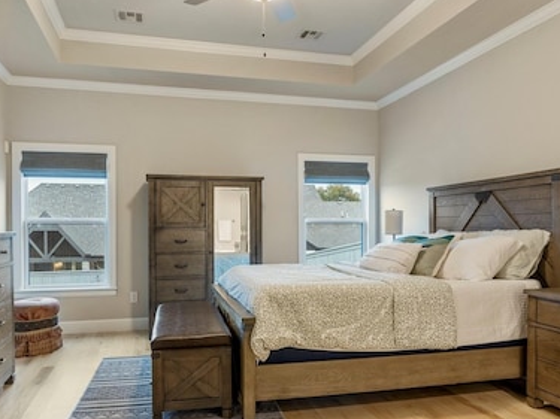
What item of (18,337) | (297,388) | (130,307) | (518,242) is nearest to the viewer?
(297,388)

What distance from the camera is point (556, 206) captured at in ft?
10.6

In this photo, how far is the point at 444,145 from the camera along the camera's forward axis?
469cm

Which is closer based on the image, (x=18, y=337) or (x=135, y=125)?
(x=18, y=337)

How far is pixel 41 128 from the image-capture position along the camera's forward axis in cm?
492

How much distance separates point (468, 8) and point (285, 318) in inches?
104

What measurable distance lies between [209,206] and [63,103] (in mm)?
1971

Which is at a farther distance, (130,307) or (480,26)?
(130,307)

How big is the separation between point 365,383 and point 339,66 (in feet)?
11.9

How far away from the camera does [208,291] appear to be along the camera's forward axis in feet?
15.3

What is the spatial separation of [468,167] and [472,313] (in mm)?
1839

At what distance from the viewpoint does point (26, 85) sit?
16.0ft

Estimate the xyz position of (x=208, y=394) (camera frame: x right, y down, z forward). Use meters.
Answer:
(-0.42, 1.09, 2.60)

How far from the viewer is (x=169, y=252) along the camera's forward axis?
461 centimetres

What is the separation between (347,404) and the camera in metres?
2.90

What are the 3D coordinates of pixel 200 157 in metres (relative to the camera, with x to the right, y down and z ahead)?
(-0.92, -0.60, 5.33)

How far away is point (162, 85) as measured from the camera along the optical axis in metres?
5.15

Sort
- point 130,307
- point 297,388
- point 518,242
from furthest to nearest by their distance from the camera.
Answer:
1. point 130,307
2. point 518,242
3. point 297,388

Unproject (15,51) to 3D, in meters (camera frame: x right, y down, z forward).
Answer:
(-2.37, -1.41, 4.18)

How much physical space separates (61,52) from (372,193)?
12.5 ft

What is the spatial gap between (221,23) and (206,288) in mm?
2567

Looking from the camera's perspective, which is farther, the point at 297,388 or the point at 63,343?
the point at 63,343

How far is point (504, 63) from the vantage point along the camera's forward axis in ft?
12.9
